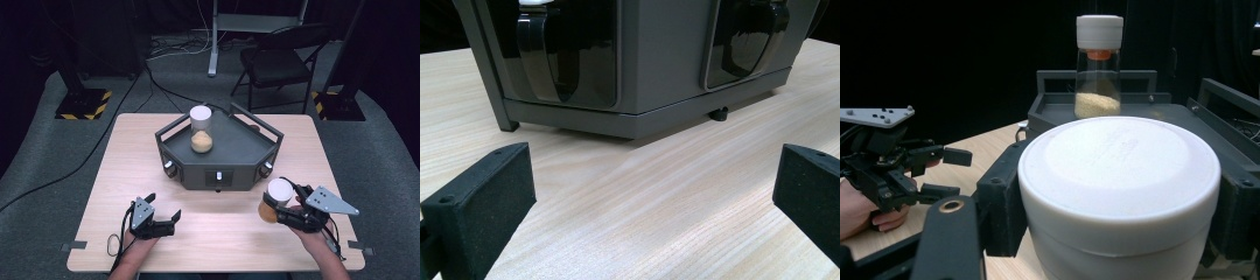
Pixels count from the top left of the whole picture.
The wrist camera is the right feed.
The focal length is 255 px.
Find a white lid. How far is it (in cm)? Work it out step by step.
Location: (1119, 169)
Endpoints: (1021, 186), (1217, 186)
Apparent size = 1217 - 1021 = 196 px
Physical size: about 5.0 cm
Depth = focal length * physical size / apparent size = 255 * 5.0 / 196 = 6.5 cm
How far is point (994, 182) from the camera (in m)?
0.072
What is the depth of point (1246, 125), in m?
2.107
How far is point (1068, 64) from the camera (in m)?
1.587
